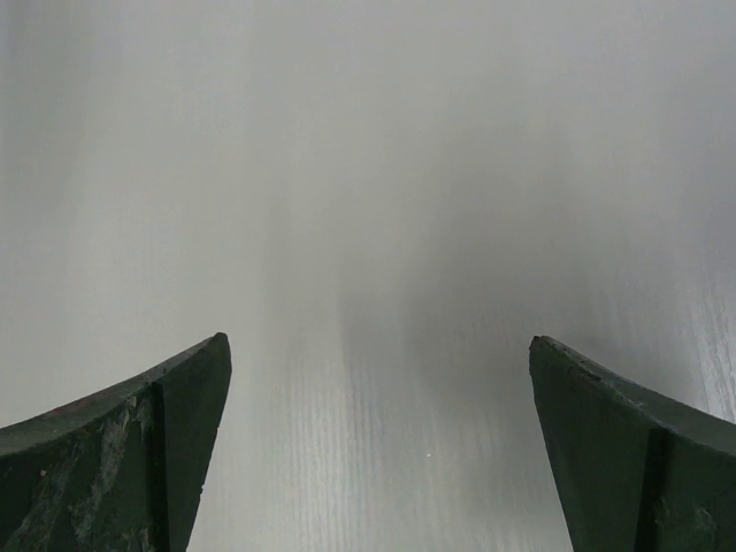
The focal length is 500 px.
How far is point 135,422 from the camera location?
9.4 cm

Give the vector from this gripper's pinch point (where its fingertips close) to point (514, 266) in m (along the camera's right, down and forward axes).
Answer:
(0.048, -0.025, 0.023)

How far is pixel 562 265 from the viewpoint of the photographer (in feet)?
0.54

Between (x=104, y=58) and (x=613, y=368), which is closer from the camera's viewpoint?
(x=613, y=368)

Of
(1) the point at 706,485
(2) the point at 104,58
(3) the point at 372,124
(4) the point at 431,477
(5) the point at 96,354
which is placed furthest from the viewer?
(2) the point at 104,58

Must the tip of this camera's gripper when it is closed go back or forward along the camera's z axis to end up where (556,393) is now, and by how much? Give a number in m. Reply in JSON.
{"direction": "back", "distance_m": 0.024}

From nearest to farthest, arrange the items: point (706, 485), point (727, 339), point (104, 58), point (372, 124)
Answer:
1. point (706, 485)
2. point (727, 339)
3. point (372, 124)
4. point (104, 58)

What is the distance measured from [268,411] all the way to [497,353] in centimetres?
10.0

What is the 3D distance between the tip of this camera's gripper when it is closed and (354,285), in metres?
0.06

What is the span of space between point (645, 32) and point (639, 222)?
0.07 meters

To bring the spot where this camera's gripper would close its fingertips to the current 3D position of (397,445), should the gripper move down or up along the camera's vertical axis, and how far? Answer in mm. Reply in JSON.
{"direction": "down", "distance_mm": 41}

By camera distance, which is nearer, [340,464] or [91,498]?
[91,498]

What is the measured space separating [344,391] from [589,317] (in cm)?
9.5

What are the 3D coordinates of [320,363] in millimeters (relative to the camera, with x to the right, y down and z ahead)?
(-19, 36, 203)

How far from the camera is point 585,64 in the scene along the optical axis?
0.17 m

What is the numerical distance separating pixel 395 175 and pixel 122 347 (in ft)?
0.54

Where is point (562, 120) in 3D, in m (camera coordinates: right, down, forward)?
(0.069, -0.055, 0.171)

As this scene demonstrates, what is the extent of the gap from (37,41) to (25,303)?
17.3cm

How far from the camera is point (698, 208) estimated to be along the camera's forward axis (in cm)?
14.9

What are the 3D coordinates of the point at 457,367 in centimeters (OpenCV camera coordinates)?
(3.2, 3.3, 17.7)

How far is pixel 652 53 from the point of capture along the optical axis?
0.16 meters

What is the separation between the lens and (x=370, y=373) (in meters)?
0.19

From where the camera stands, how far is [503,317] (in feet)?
0.56

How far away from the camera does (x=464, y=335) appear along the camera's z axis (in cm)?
17.7

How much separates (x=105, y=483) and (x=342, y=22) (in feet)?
0.67

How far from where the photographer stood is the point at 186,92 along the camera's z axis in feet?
0.86

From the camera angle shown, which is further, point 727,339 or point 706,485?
point 727,339
